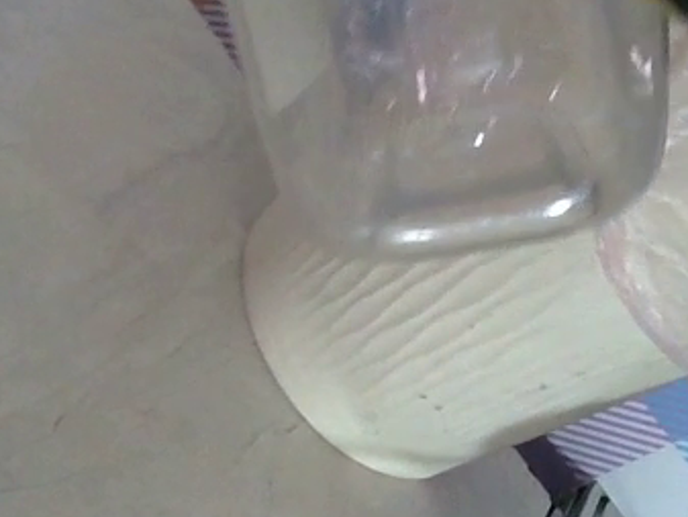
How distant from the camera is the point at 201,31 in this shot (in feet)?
2.041

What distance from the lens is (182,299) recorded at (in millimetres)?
461

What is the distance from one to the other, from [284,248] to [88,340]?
126 millimetres

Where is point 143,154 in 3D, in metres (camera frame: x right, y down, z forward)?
(-0.125, -0.065, 0.505)

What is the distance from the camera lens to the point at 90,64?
517 millimetres

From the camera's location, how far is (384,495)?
486mm

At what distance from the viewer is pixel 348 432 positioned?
468 millimetres

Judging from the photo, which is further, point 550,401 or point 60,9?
point 60,9

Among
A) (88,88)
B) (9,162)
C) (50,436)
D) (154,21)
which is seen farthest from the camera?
(154,21)

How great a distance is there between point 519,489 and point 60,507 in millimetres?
353

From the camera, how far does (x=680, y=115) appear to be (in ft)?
0.947

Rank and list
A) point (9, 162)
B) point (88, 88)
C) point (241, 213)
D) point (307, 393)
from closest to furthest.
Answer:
point (9, 162) < point (307, 393) < point (88, 88) < point (241, 213)

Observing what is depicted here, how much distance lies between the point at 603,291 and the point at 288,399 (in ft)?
0.684

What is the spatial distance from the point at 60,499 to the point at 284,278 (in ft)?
0.575

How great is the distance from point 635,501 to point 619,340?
36.0 cm

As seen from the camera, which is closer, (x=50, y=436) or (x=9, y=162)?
(x=50, y=436)

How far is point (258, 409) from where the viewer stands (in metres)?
0.456

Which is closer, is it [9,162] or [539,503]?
[9,162]

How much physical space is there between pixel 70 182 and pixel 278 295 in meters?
0.133

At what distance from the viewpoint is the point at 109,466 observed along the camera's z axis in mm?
373

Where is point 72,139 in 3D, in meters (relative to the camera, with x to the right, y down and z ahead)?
(-0.159, -0.069, 0.470)

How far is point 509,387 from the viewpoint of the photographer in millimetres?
398

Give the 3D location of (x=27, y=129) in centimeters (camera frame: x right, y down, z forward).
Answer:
(-17.8, -7.2, 45.1)
